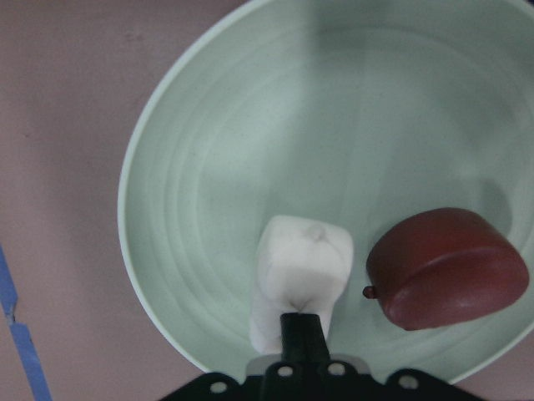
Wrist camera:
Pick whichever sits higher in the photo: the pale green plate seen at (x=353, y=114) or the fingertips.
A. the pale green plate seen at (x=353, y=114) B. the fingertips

A

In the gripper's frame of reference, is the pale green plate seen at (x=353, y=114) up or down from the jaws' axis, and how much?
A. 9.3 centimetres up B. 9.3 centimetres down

A

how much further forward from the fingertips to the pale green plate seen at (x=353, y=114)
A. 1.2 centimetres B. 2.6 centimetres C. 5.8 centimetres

A

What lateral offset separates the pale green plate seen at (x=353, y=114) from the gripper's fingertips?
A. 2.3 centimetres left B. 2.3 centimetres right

B

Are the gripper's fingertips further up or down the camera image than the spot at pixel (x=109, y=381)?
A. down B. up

B

